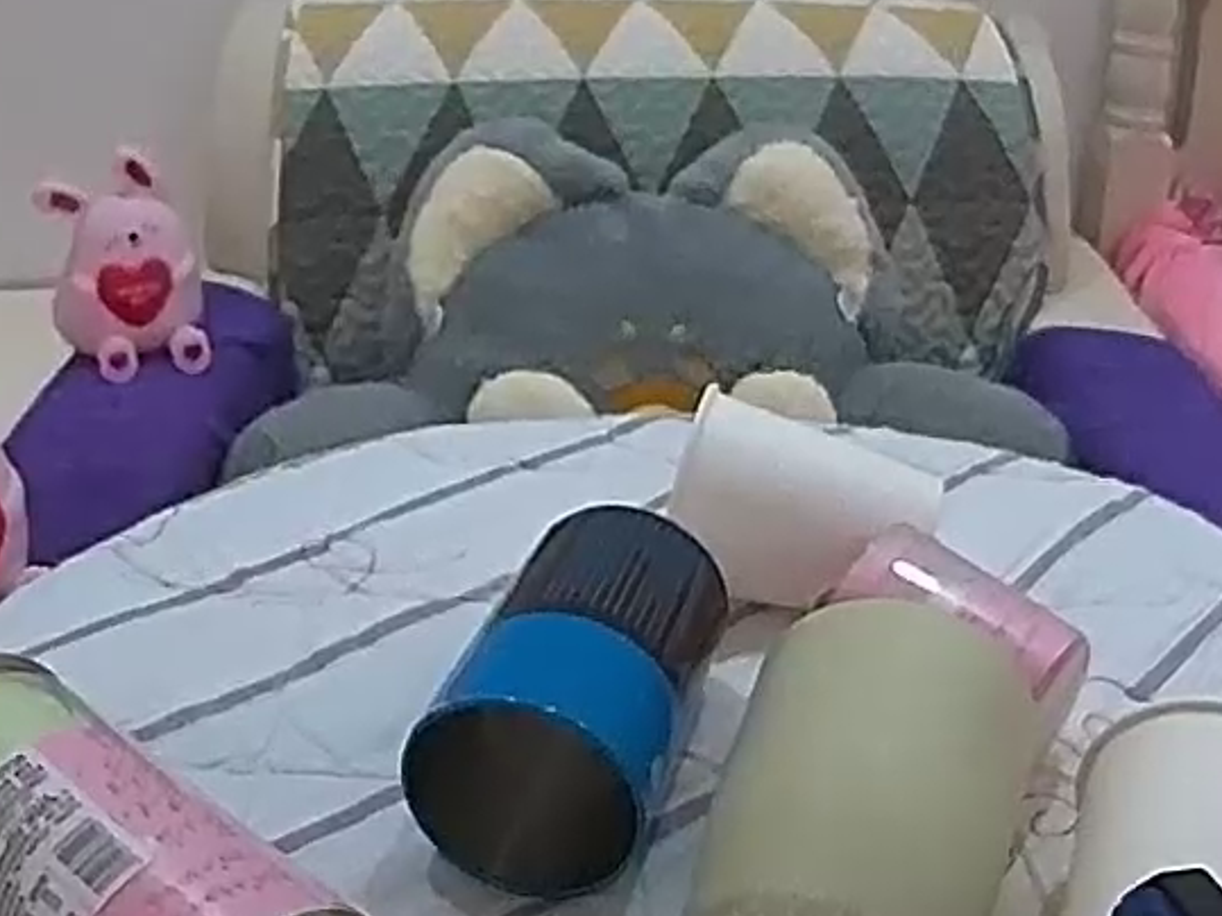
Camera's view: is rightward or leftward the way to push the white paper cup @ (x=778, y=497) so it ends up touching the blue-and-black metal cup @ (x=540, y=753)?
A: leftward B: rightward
A: leftward
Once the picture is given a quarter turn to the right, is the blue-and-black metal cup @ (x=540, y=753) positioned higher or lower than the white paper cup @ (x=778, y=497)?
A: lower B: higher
B: higher
